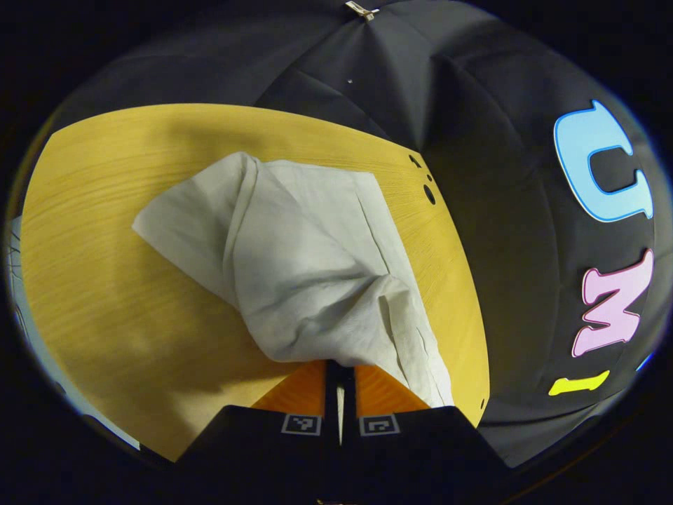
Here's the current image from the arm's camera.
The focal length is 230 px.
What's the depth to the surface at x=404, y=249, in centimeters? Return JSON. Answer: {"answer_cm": 27.5}
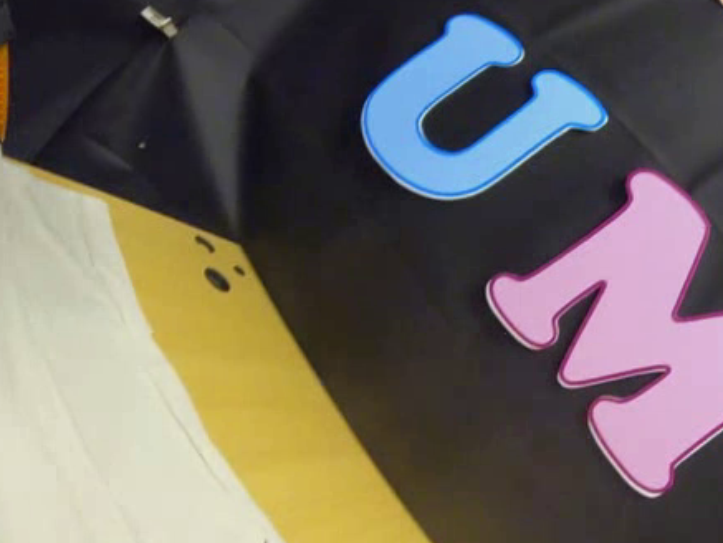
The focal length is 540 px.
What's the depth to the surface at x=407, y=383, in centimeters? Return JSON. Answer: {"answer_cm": 80.2}
